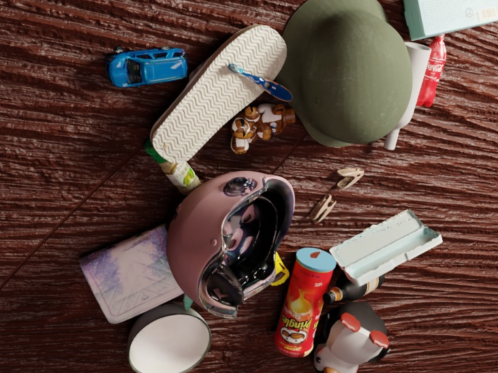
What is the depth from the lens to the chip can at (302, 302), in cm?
126.9
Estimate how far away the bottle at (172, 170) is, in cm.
101.6
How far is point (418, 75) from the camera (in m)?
1.118
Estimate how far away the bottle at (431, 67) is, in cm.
114.5
